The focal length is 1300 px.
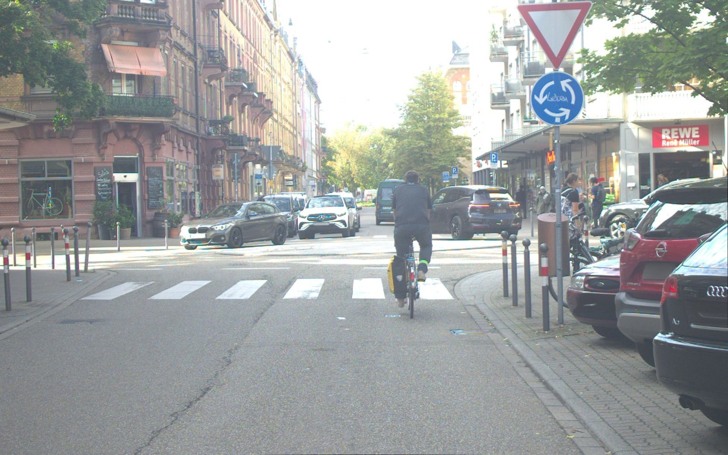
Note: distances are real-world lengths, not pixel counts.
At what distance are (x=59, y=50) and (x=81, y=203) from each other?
26.7 feet

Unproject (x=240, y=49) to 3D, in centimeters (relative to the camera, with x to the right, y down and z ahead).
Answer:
(-696, -984, 7442)

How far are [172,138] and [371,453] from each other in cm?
4302

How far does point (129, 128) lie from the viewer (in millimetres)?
48706

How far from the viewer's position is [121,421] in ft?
29.3

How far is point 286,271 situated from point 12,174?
85.2ft

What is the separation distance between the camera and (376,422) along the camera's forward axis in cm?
875

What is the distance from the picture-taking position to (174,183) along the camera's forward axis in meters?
50.2

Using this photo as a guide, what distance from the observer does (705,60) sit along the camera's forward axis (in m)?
18.4

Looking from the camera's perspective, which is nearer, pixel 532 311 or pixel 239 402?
pixel 239 402

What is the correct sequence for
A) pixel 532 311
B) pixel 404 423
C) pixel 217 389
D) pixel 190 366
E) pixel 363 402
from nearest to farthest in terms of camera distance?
pixel 404 423 → pixel 363 402 → pixel 217 389 → pixel 190 366 → pixel 532 311

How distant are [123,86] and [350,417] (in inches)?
1616

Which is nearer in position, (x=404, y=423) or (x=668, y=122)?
(x=404, y=423)

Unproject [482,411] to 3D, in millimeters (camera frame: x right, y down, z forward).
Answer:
(866, 1339, 9281)

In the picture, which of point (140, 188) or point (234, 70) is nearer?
point (140, 188)

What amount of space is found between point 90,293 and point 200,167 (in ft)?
123

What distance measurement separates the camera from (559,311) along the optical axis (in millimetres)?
16271

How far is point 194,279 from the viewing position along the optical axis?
23.3m

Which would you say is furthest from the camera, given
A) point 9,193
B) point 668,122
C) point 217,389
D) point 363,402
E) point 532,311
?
point 9,193

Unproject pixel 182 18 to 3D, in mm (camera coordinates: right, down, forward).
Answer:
(-7165, -8166, 52151)

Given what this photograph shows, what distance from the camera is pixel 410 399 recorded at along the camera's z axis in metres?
9.77

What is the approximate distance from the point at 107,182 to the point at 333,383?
38588 mm

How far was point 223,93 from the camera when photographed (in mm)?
65970
